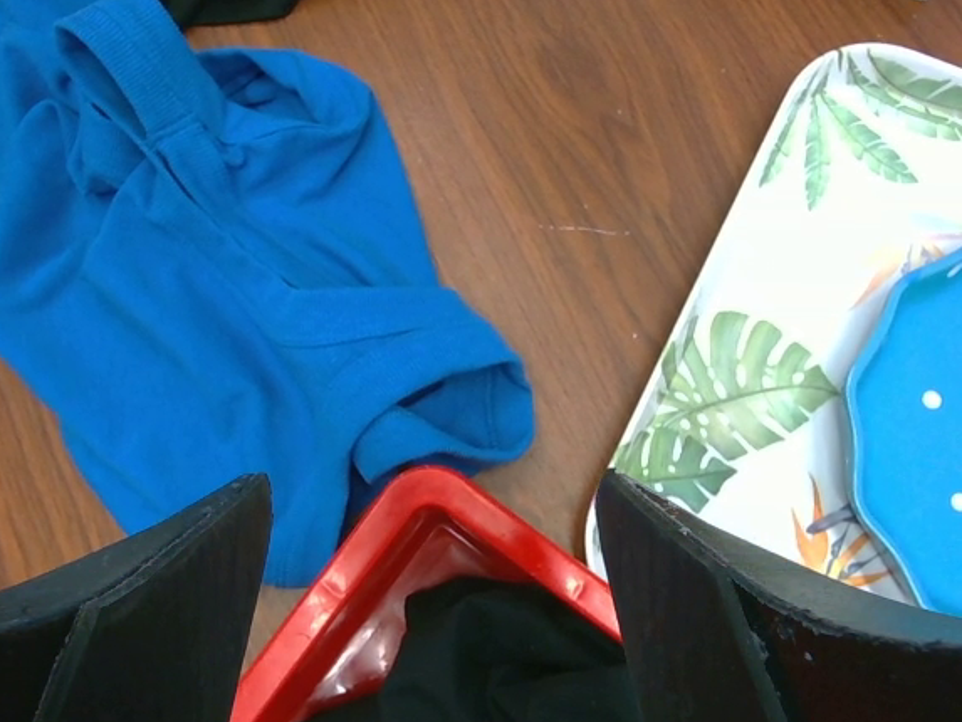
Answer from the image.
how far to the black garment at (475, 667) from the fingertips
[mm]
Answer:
127
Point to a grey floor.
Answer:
Grey floor not visible.
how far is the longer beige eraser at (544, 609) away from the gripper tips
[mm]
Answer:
Can't see any longer beige eraser.
